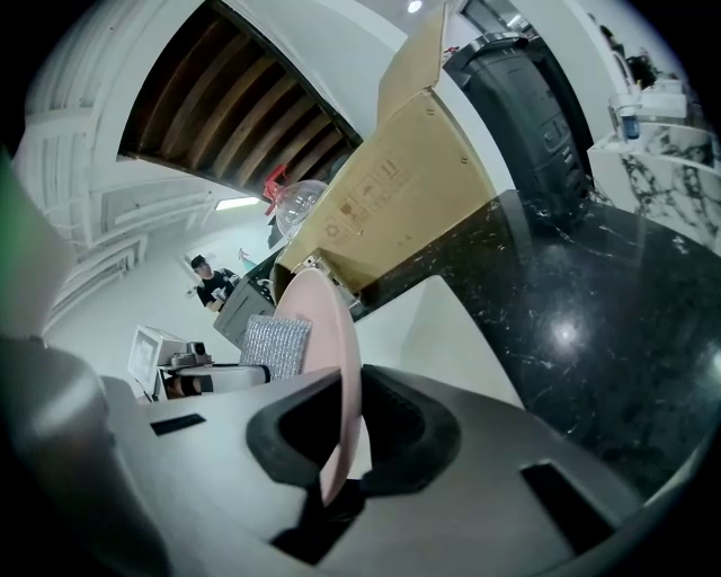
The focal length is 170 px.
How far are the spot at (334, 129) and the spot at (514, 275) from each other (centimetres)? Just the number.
234.3
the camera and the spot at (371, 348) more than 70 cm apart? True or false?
False
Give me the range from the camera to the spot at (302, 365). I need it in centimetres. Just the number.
17.5
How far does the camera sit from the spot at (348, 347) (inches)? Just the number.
3.9
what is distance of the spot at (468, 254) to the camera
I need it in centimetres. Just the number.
27.9
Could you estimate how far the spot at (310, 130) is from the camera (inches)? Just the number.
56.1
